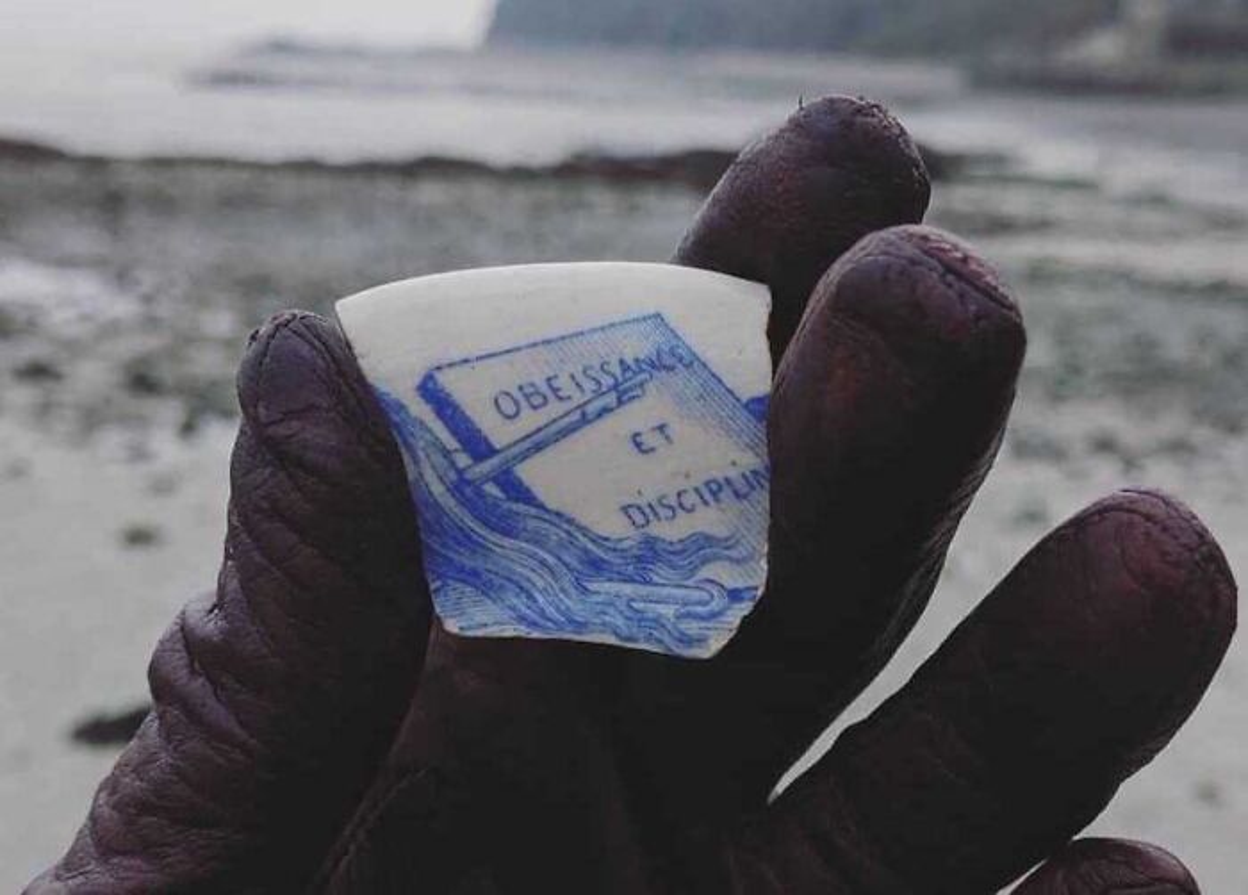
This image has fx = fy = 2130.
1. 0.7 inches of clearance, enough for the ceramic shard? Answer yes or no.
no
